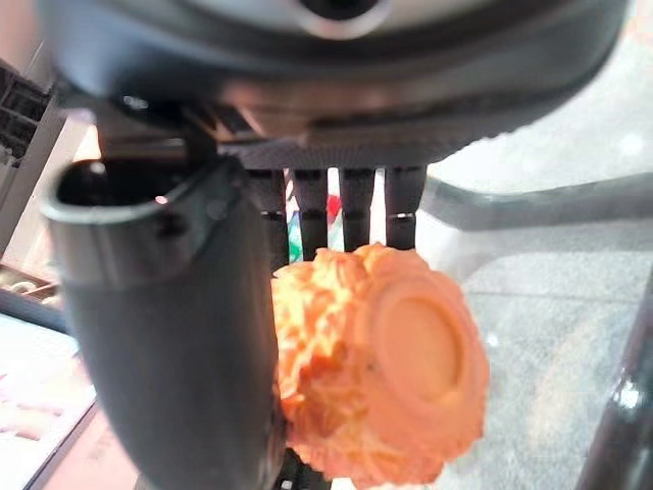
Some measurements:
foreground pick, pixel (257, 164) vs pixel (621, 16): pixel (621, 16)
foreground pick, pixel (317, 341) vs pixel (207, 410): pixel (207, 410)
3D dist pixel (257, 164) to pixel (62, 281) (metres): 0.07
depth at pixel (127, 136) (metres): 0.06
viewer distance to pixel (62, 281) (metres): 0.06
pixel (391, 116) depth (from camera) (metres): 0.06
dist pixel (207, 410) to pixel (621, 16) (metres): 0.14
